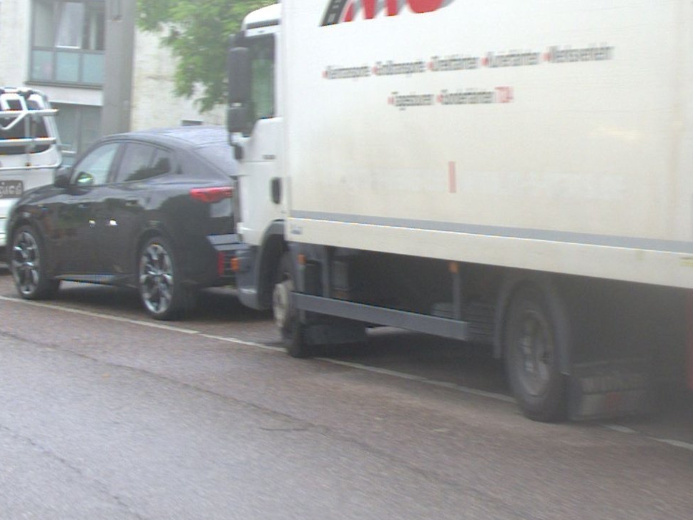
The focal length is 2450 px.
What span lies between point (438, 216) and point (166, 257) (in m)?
6.80

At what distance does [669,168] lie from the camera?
11.4 meters

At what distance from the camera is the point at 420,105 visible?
1429 cm

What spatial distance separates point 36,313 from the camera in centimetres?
2127

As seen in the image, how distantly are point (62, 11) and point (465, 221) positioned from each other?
170 ft

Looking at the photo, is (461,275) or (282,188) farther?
(282,188)

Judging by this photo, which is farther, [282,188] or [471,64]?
[282,188]

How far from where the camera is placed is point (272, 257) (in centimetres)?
1816

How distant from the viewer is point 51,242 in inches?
893

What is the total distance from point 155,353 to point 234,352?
568mm

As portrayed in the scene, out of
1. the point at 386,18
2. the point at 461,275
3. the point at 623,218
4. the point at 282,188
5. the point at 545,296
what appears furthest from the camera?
the point at 282,188

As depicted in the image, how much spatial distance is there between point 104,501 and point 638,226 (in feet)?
9.12

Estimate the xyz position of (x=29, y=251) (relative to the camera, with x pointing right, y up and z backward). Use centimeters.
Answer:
(-296, 8, -2289)

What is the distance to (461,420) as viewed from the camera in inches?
535

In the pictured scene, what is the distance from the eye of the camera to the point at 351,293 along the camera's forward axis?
16.1 meters

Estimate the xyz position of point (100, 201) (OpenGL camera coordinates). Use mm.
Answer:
(-2195, 519, -21883)

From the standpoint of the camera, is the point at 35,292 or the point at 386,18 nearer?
the point at 386,18

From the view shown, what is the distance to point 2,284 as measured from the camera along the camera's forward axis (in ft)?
80.2

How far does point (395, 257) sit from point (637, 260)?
5047mm

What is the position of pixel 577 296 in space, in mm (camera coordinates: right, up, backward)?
(1210, -188, -12836)

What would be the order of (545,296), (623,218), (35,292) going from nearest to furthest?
(623,218) < (545,296) < (35,292)

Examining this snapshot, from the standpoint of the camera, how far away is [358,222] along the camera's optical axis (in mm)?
15517

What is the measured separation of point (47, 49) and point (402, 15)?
166 feet
